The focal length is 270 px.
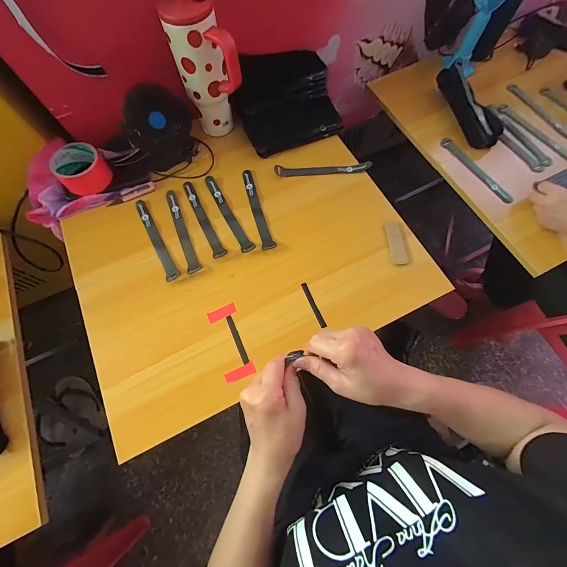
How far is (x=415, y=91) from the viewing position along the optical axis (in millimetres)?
653

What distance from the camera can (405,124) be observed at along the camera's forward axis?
65.4cm

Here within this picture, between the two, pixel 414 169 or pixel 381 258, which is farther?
pixel 414 169

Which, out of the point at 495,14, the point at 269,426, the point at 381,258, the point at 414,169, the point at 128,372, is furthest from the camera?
the point at 414,169

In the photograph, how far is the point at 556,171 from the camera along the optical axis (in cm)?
59.6

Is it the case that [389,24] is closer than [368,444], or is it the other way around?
[368,444]

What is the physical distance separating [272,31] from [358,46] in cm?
24.2

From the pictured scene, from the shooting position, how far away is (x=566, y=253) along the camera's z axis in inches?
20.57

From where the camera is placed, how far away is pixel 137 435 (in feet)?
1.335

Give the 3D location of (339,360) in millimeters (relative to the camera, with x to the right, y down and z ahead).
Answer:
(61, 83, 299)

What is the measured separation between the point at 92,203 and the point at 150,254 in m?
0.176

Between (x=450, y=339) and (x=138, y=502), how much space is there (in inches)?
46.36

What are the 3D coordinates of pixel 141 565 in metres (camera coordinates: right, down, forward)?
(-0.413, 0.818, 0.797)

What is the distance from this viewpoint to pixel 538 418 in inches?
12.51

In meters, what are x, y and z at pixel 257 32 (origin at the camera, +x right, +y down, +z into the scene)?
(-0.050, -0.480, 0.525)

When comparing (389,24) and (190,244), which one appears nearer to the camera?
(190,244)

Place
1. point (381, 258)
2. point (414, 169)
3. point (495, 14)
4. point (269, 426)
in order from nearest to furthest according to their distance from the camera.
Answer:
point (269, 426) < point (381, 258) < point (495, 14) < point (414, 169)

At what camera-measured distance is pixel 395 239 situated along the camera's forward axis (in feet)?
1.656

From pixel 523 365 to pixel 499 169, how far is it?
0.763m

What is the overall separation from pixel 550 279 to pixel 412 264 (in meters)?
0.443

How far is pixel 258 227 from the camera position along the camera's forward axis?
0.523 metres

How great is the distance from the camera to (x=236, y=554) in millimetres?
298

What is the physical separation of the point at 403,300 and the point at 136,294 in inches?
18.25
